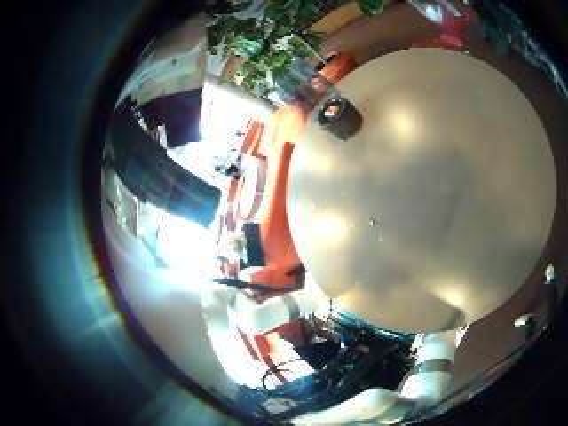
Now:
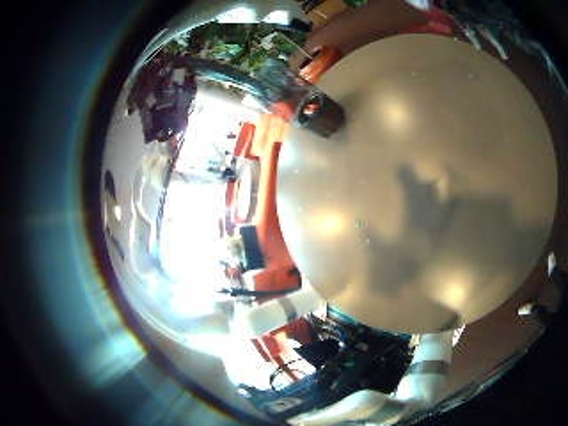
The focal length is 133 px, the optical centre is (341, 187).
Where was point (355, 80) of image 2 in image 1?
[372, 89]
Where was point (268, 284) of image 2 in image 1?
[266, 283]
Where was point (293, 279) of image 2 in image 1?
[292, 279]
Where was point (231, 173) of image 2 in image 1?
[236, 170]
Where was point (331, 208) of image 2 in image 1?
[343, 207]
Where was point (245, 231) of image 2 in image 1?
[248, 228]
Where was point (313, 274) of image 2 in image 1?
[322, 271]
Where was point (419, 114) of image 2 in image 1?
[432, 124]
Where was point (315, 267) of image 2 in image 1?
[322, 265]
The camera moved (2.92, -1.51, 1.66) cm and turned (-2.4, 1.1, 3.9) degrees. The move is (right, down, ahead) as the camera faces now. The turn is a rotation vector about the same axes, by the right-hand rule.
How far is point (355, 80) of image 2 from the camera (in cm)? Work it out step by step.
Same point in image 1: (372, 89)
Lens distortion: too large to triangulate
Estimated depth ≈ 34.6 cm
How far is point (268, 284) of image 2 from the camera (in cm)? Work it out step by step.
Same point in image 1: (266, 283)
Lens distortion: too large to triangulate
Estimated depth ≈ 114.2 cm
